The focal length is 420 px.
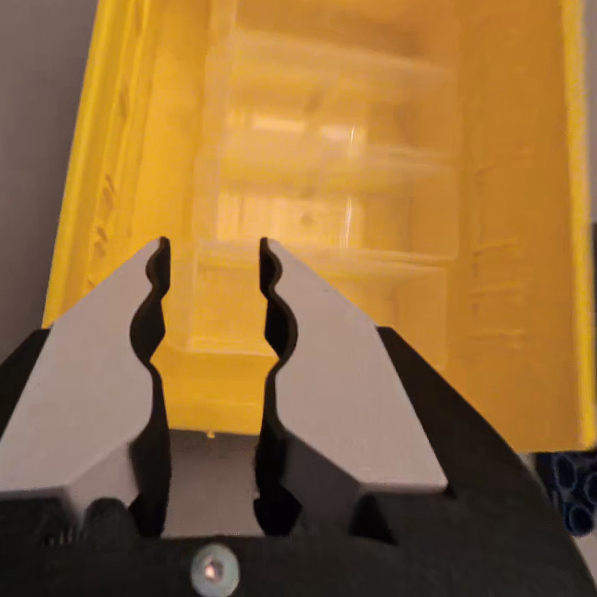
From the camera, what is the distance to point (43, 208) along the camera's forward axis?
21.9 cm

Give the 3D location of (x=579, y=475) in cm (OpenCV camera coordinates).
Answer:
(19.6, 12.6, 35.7)

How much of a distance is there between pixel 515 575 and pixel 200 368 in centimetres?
20.1

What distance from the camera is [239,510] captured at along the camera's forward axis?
24.4cm

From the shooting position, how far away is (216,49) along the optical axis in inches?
8.95

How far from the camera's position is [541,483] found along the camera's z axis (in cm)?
35.4

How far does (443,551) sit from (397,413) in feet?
0.074

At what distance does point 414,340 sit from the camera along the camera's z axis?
27.4 centimetres

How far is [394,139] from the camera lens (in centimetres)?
30.3

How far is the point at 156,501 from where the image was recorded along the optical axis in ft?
0.739

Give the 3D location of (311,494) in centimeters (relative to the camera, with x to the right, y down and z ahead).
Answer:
(0.1, 3.2, 7.4)

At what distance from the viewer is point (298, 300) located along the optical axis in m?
0.105

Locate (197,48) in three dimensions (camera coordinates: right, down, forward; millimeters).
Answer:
(-68, -163, 259)

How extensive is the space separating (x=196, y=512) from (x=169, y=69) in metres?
0.268

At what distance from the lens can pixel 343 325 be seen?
9.9 cm
